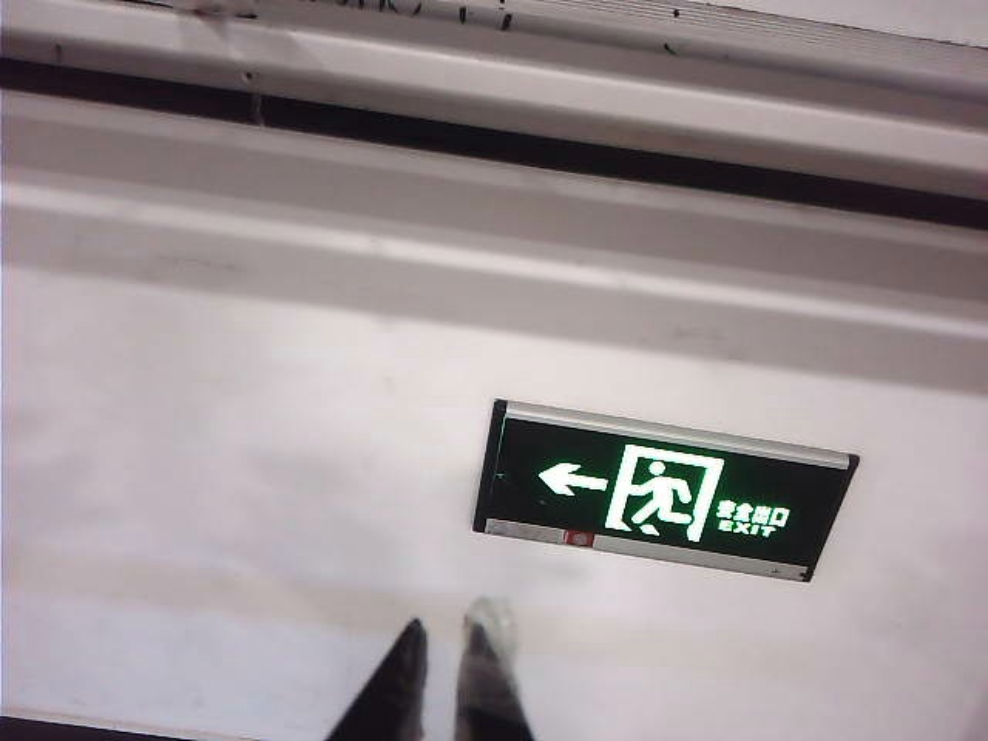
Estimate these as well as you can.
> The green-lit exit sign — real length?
Somewhere around 38.4 centimetres.
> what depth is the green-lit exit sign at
About 75.5 centimetres.
